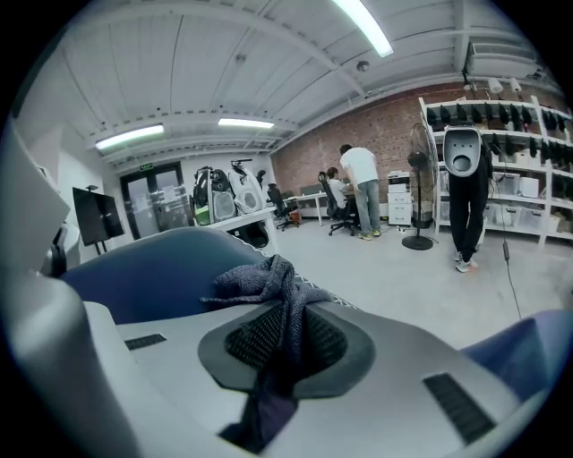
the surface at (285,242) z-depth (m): 2.68
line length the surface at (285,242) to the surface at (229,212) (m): 1.81
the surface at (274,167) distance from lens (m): 4.99
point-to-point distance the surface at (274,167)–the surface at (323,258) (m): 4.40
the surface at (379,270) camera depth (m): 1.23
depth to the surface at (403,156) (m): 1.98
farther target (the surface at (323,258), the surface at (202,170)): surface at (323,258)
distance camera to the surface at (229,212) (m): 0.94
